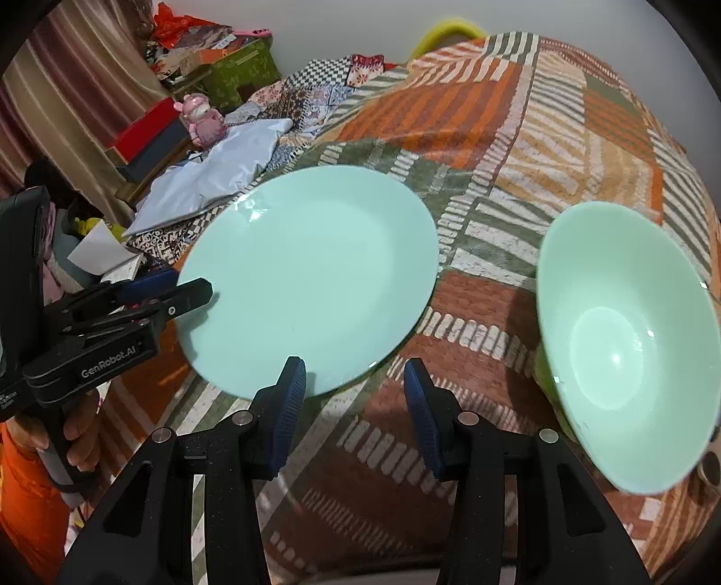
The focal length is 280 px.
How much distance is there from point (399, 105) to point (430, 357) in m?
0.275

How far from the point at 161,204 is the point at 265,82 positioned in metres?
1.078

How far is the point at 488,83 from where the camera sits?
0.230 m

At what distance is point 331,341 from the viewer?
0.146m

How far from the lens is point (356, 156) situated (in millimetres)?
227

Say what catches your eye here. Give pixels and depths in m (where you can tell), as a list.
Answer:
- orange sleeve (31, 495)
- mint-green bowl (627, 342)
- mint-green plate (311, 279): 0.172 m

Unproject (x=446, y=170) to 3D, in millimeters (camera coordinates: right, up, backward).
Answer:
(79, 108, -206)

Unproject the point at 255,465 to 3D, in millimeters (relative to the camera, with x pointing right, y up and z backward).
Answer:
(-26, -45, -62)

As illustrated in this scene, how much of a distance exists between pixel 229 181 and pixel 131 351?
0.449 metres

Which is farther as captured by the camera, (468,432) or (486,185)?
(486,185)

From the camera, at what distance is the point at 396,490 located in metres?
0.097

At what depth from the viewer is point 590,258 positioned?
0.329ft

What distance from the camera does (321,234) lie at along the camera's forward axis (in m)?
0.189

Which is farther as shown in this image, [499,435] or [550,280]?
[550,280]

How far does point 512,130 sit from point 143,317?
0.327m

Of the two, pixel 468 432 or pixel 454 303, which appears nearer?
pixel 468 432

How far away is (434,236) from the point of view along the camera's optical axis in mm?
151

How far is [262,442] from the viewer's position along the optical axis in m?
0.070
